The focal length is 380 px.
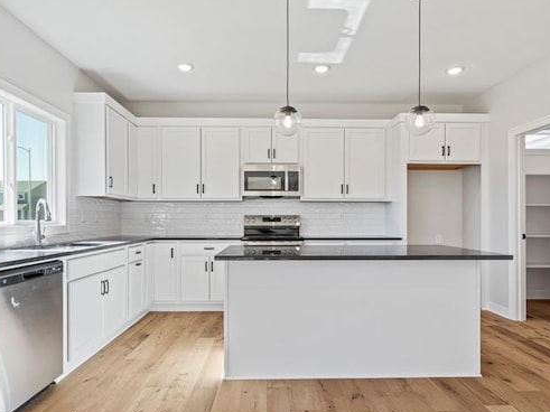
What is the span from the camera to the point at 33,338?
2237 millimetres

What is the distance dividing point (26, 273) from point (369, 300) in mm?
2174

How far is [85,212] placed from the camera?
4112 mm

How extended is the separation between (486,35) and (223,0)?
2244 mm

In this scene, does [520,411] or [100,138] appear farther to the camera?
[100,138]

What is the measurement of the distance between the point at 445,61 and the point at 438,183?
1811 millimetres

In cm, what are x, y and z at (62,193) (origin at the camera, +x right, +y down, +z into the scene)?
(-208, -12, 369)

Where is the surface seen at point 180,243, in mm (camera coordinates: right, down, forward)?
(-1141, 458, 4568)

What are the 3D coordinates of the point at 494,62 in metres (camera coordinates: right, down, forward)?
(2.21, -1.45, 3.84)

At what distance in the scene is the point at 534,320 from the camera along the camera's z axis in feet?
13.2

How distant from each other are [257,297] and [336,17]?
7.29ft

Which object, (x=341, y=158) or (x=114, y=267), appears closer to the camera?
(x=114, y=267)

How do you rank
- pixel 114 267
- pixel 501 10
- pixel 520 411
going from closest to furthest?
pixel 520 411
pixel 501 10
pixel 114 267

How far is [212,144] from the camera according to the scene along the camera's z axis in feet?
15.9

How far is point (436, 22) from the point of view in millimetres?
3067

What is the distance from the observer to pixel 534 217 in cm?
507

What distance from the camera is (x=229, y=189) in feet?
16.0

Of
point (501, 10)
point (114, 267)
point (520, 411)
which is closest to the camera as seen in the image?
point (520, 411)

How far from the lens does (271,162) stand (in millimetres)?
4867

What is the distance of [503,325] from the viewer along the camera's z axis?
3888 millimetres

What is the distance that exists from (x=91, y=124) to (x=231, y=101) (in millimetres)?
1861

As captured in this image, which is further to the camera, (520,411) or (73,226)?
(73,226)

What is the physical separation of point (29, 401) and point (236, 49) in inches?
124
